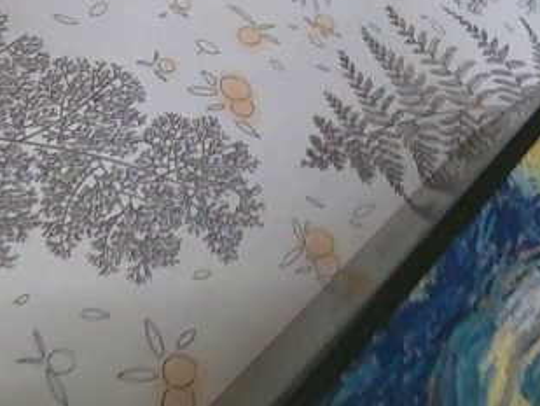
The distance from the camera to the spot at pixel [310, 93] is 10 in.
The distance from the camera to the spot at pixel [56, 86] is 8 in.
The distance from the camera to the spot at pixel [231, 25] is 10 in.
